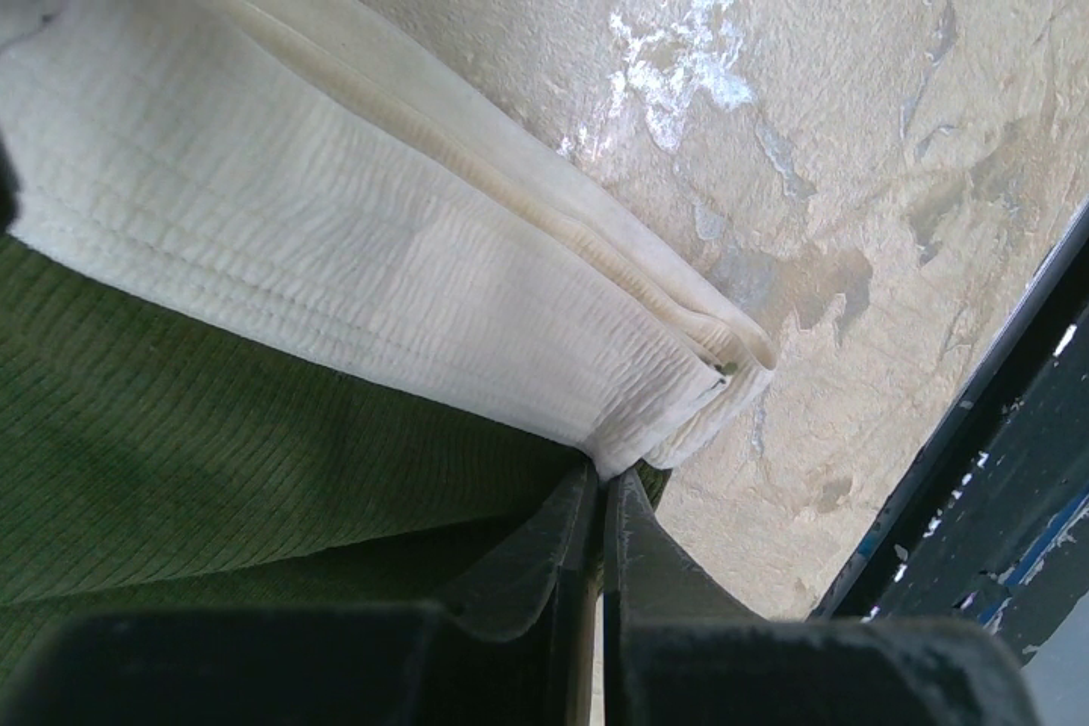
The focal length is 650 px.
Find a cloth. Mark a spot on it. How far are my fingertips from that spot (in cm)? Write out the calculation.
Where the fingertips would meet: pixel (605, 474), depth ≈ 14.8 cm
Cloth: pixel (274, 174), depth ≈ 8.8 cm
Forward = object depth - fingertip depth = 8.8 - 14.8 = -6.0 cm
Right of the fingertips ≈ -4.2 cm
Down from the fingertips ≈ -5.0 cm
Straight-line distance = √(forward² + right² + down²) = √((-6.0)² + (-4.2)² + (-5.0)²) = 8.9 cm
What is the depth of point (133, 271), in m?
0.086
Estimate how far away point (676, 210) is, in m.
0.131
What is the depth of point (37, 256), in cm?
8.5
